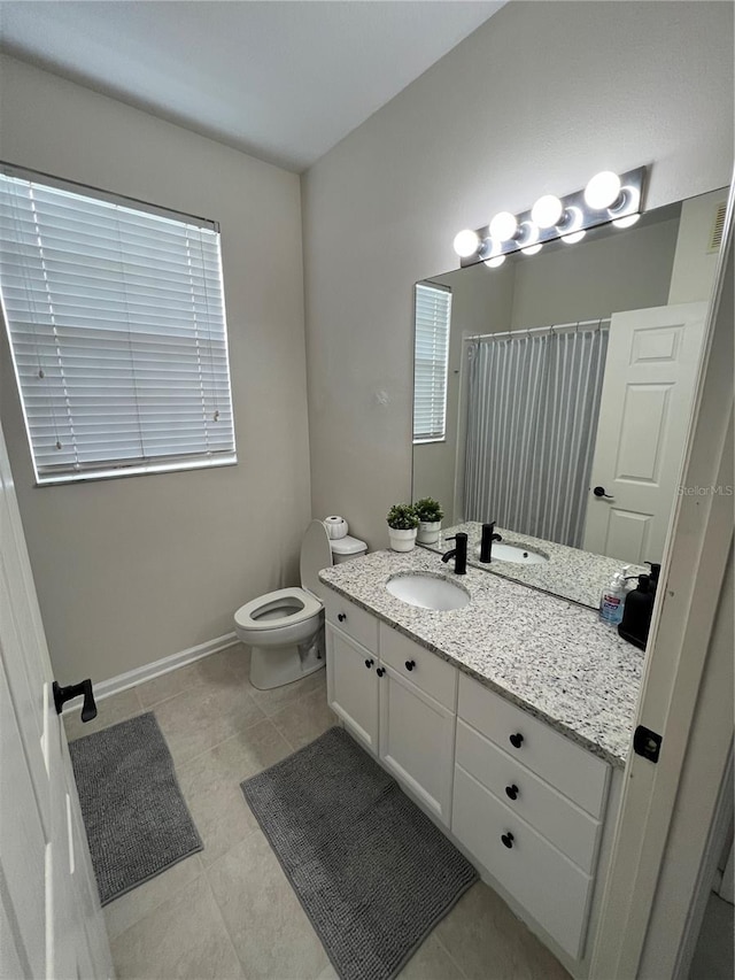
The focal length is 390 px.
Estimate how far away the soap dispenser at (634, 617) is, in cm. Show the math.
Endpoints: (643, 575), (631, 644)
True span ≈ 20.8 cm
Apparent span = √((643 − 631)² + (644 − 575)²) = 70 px
Depth = focal length × true span ÷ apparent span = 390 × 20.8 ÷ 70 = 115.9 cm
